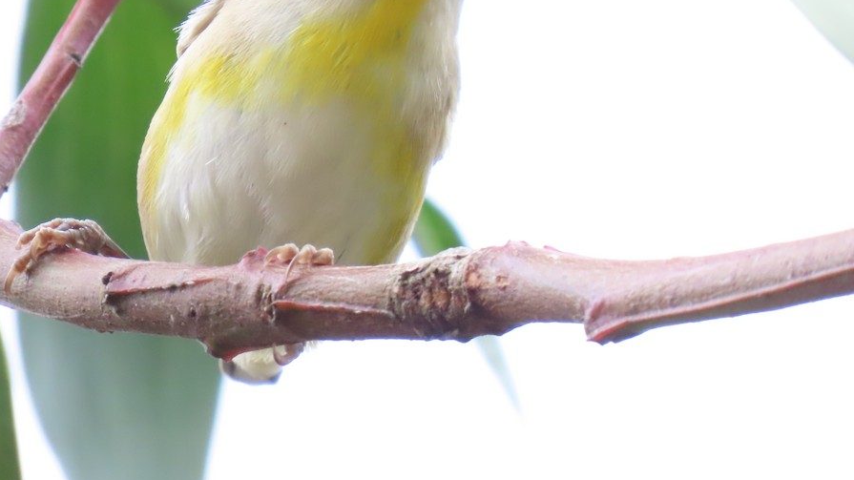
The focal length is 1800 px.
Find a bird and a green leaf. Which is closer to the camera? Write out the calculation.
Bird: pixel (321, 72), depth: about 27.1 cm
Green leaf: pixel (436, 243), depth: about 30.7 cm
Compare the depths: 27.1 < 30.7
Closer: bird
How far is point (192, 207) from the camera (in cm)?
28.5
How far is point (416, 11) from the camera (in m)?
0.28
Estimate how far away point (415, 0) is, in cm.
27.5
